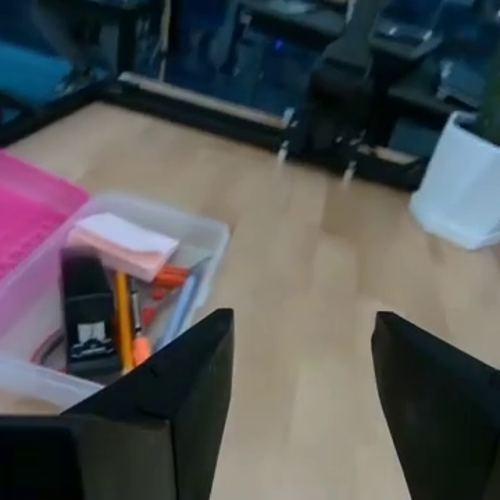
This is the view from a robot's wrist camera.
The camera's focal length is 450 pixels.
**Estimate the straight-line distance from the gripper tips to the black oblong stapler at pixel 90,318. [meters] Leave out the unit.**
0.223

